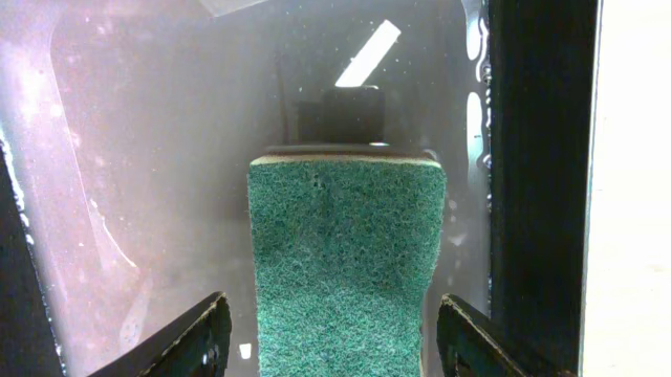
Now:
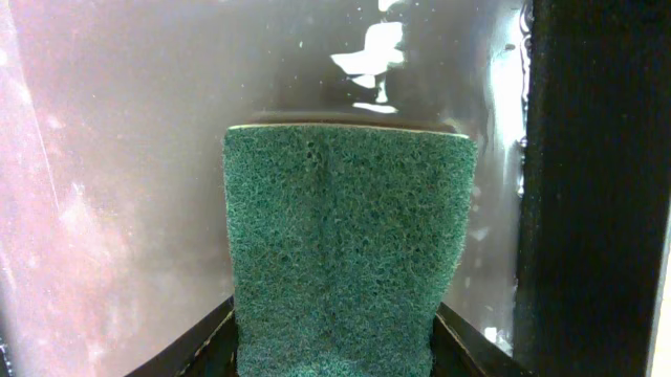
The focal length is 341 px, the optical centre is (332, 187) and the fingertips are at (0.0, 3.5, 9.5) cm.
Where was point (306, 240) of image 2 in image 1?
[314, 251]
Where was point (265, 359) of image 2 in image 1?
[281, 348]
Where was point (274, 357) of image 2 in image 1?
[288, 346]
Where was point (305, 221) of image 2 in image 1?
[313, 236]
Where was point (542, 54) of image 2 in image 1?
[498, 94]
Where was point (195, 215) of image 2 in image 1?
[218, 232]
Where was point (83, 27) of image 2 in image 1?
[123, 84]
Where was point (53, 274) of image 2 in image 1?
[100, 288]
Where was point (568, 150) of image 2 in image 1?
[522, 172]
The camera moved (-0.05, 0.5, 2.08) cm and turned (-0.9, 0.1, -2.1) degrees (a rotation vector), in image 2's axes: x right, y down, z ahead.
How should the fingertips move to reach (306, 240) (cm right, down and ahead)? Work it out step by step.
Same point in image 1: (314, 251)
Lens distortion: small
Corrected for the turn = (314, 251) rotated by (0.9, -0.1, 2.1) degrees = (311, 245)
Disparity in x = 311 - 306 = 5 px, too small to triangulate
Depth ≈ 7.7 cm
Right of the camera = (x - centre x) · depth / focal length = (306 - 332) · 7.7 / 341 = -0.6 cm
Down from the camera = (y - centre y) · depth / focal length = (240 - 187) · 7.7 / 341 = 1.2 cm
From the fingertips = (right, down, depth) - fingertips = (-0.6, 1.2, 7.7) - (0.0, 3.5, 9.5) = (-0.6, -2.3, -1.8) cm
Between the fingers? no
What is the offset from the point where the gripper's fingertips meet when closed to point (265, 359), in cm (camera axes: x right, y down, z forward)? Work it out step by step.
Same point in image 1: (281, 348)
Lens distortion: small
Corrected for the turn = (281, 348) rotated by (0.9, -0.1, 2.1) degrees = (275, 340)
Disparity in y = 340 - 359 = -19 px
Pixels from centre = 340 - 187 = 153 px
Depth = (focal length · move down - pixels from centre · move ahead) / disparity = (341 · 0.5 - 153 · 2.08) / (-19) = (170.5 - 318.24) / (-19) = -147.74 / (-19) = 7.8 cm
Right of the camera = (x - centre x) · depth / focal length = (265 - 332) · 7.8 / 341 = -1.5 cm
Down from the camera = (y - centre y) · depth / focal length = (359 - 187) · 7.8 / 341 = 3.9 cm
From the fingertips = (right, down, depth) - fingertips = (-1.5, 3.9, 7.8) - (0.0, 3.5, 9.5) = (-1.5, 0.4, -1.7) cm
Between the fingers? yes
